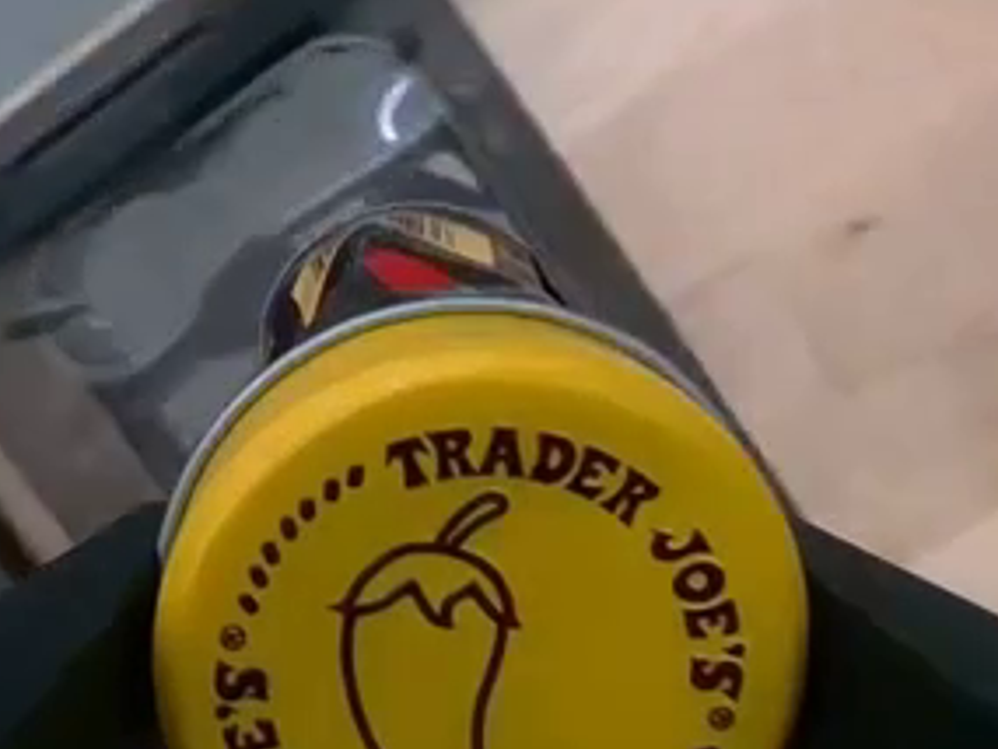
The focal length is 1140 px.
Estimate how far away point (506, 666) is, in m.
0.08
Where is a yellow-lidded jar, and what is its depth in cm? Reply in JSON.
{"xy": [477, 621], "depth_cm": 7.8}
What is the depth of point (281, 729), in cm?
7.9
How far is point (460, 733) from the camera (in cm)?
8.0
